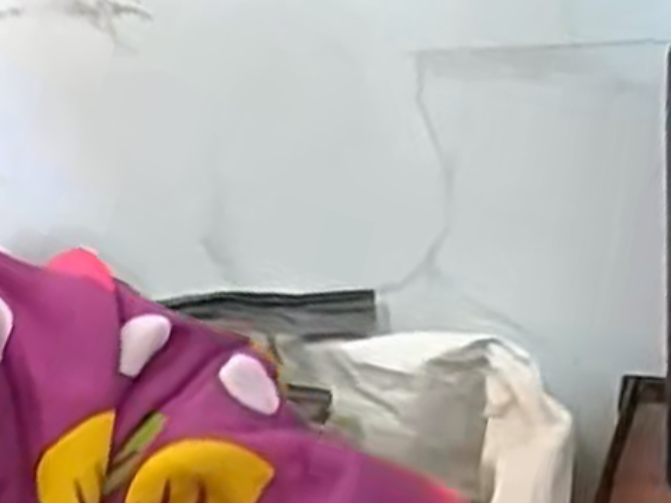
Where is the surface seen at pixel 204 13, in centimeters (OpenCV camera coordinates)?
(-5.4, -9.7, 47.3)

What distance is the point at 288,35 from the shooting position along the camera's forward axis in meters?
0.442

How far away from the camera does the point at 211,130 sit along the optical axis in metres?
0.572

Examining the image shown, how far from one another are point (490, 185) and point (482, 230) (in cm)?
3.7

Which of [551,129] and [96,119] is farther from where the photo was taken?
[96,119]

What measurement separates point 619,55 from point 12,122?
34.6cm

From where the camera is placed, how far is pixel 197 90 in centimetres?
55.3

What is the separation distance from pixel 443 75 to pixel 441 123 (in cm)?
2.5

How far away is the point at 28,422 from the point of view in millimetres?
231

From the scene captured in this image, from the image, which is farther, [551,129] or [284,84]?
[551,129]

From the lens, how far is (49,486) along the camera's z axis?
227 millimetres

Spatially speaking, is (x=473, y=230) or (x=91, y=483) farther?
(x=473, y=230)

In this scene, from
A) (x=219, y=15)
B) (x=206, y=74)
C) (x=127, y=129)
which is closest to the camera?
(x=219, y=15)

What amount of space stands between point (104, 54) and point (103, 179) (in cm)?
9.7

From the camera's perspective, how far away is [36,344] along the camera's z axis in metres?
0.242

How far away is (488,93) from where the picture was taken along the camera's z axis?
55.3cm

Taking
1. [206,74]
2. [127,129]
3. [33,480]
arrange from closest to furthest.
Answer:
[33,480] < [206,74] < [127,129]

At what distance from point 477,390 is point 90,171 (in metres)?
0.267

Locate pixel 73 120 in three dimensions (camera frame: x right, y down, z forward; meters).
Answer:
(-0.146, -0.073, 0.640)

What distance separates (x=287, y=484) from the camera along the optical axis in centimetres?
22.9

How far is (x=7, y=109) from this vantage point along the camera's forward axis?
66.0 centimetres

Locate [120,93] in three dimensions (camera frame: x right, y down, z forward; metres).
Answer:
(-0.111, -0.082, 0.598)

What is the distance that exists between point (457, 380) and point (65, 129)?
27.0 centimetres
